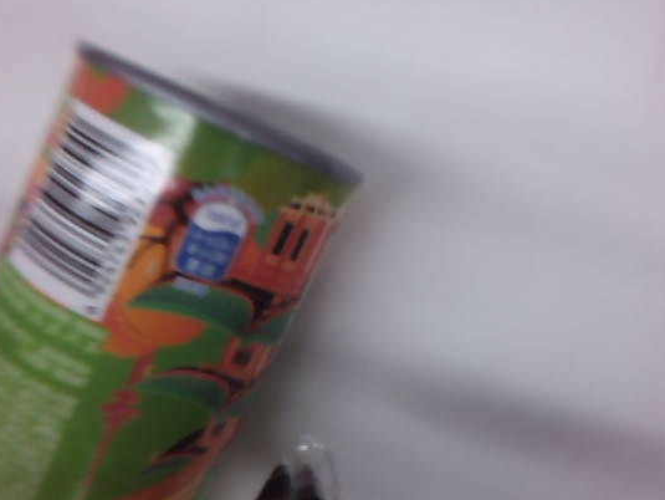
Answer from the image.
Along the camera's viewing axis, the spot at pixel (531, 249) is 16 cm out.
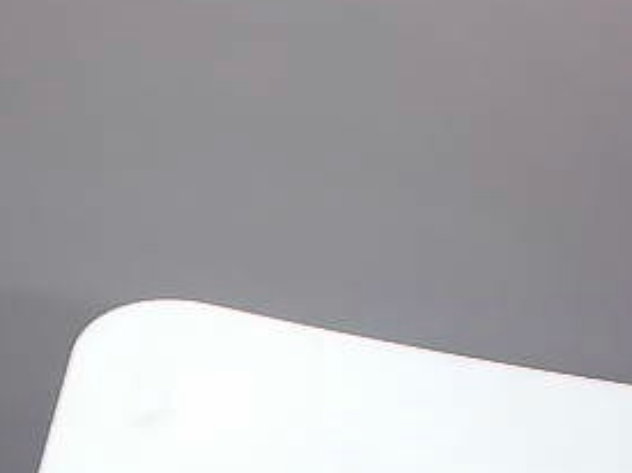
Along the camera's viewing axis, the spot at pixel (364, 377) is 46 cm out.
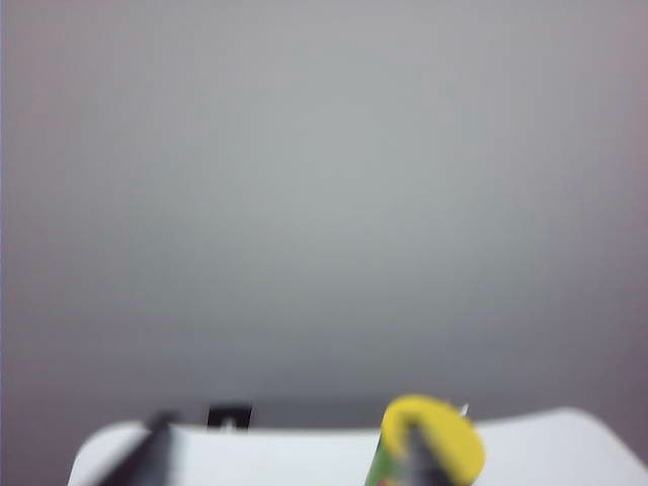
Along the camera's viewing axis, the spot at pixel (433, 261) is 88 cm out.
